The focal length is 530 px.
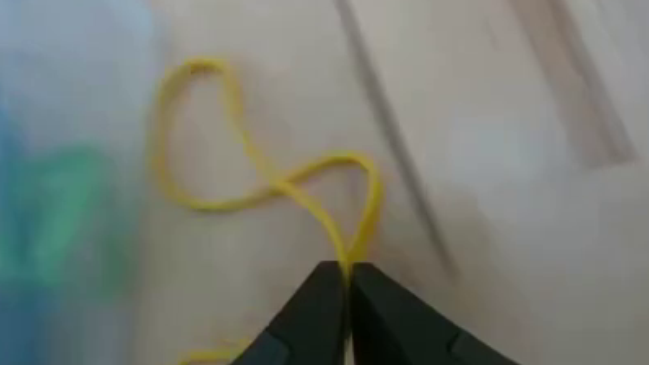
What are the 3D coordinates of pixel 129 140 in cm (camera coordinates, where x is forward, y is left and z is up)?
(13.4, 5.0, 1.1)

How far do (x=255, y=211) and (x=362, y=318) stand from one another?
4.7 centimetres

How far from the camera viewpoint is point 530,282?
0.374 feet

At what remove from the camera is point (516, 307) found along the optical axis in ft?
0.374

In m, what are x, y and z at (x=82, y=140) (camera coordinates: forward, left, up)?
(0.135, 0.063, 0.011)

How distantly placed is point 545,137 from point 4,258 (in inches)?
5.30

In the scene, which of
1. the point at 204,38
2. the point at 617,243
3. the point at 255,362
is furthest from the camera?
the point at 204,38

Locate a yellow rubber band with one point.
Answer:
[261,163]

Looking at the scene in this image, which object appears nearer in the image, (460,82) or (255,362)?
(255,362)

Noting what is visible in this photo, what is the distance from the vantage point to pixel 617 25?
11.7 cm

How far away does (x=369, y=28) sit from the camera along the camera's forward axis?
4.98 inches

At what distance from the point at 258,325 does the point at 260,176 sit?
3.5 cm

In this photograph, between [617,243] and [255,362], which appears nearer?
[255,362]

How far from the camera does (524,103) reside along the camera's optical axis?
0.119 m

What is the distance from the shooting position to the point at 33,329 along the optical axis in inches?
5.07

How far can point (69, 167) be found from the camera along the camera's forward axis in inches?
5.27

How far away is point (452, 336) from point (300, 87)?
74 millimetres

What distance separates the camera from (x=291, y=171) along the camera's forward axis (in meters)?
0.126
